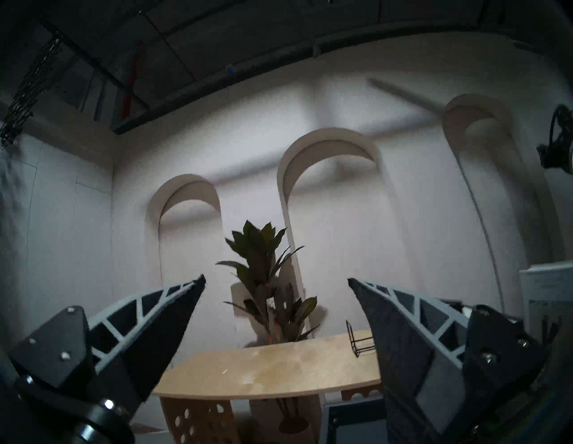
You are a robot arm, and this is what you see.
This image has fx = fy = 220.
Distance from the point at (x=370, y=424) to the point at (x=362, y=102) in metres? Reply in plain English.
About 1.90 m, straight-line.
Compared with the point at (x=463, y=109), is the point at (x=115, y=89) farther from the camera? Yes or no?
yes
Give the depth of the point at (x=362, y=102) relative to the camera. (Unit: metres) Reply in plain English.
The point at (x=362, y=102) sits about 1.62 m away.
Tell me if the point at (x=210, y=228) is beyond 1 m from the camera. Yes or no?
yes
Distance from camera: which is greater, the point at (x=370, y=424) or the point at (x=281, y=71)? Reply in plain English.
My answer is the point at (x=281, y=71).
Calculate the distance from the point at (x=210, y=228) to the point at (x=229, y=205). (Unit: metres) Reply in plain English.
Straight line: 0.35 m.
